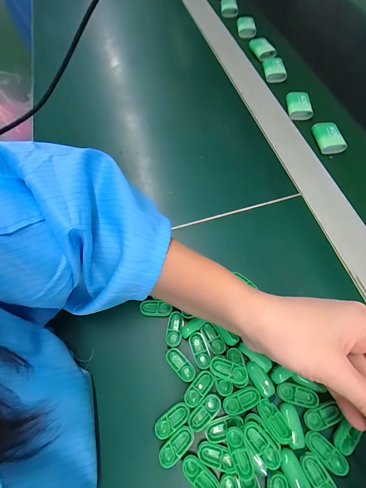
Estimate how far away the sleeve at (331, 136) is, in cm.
37.1
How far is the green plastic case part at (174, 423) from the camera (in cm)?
23.2
